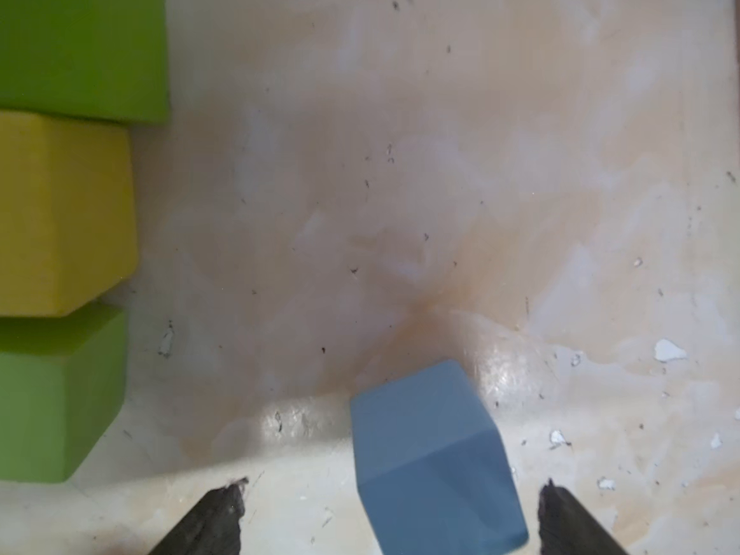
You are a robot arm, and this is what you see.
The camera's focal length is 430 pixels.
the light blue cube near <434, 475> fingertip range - 20 mm.
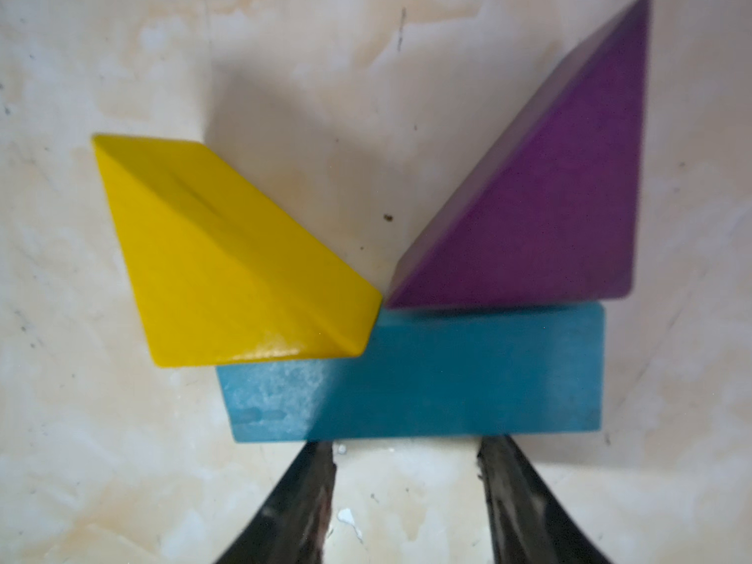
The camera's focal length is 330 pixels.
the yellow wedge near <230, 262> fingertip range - 69 mm.
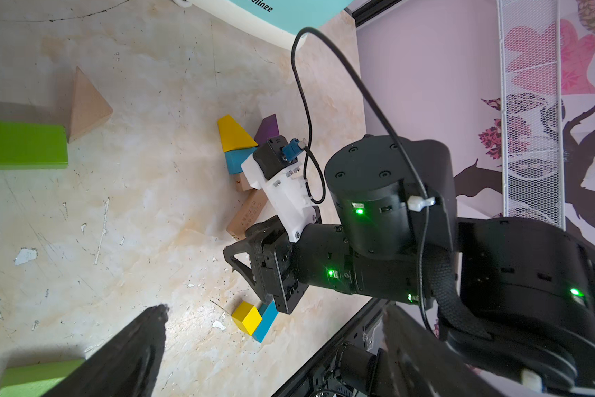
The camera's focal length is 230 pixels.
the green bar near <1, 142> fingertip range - 211 mm.
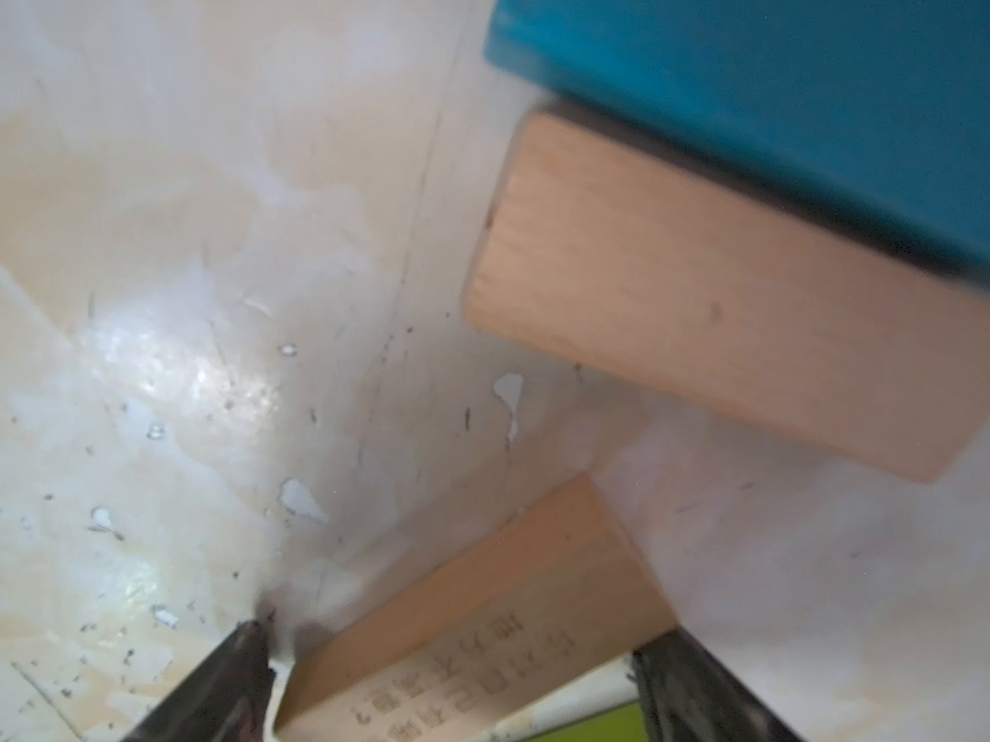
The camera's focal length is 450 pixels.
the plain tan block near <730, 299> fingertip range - 80 mm.
